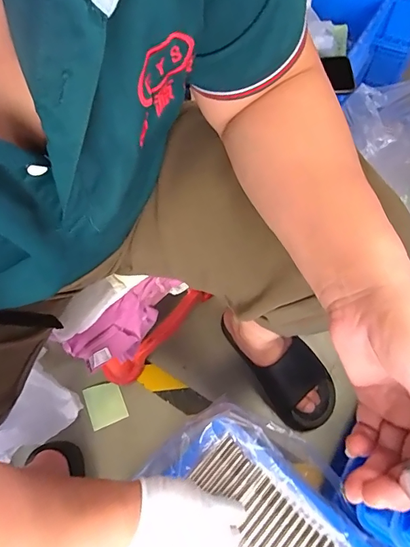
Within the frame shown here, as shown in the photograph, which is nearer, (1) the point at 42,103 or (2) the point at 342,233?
(1) the point at 42,103

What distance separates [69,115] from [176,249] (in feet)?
0.781

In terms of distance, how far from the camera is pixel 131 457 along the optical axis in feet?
2.285

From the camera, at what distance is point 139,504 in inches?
15.97

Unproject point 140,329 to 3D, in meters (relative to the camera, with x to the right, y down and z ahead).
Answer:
(-0.091, 0.079, 0.567)

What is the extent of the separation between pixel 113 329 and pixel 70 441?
301 mm

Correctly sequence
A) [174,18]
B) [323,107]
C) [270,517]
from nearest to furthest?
[174,18]
[323,107]
[270,517]

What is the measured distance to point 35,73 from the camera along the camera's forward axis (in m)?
0.184

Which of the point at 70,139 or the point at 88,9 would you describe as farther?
the point at 70,139

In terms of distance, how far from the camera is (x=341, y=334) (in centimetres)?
25.1

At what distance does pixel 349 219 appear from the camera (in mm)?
255

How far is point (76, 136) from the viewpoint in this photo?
7.99 inches

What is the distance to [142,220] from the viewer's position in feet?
1.399

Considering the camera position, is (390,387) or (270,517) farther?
(270,517)

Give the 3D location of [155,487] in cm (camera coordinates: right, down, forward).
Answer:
(-5.2, 22.4, 42.3)

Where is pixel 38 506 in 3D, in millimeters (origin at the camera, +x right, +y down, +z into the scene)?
(-134, 187, 323)

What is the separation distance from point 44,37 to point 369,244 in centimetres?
20.2

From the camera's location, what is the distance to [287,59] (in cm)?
30.9

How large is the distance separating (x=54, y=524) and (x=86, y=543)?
4.0cm

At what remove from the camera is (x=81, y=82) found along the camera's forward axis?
0.186 meters

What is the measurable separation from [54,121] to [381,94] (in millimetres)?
572

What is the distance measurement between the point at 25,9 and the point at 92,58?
0.030m

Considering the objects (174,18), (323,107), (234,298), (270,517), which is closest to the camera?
(174,18)
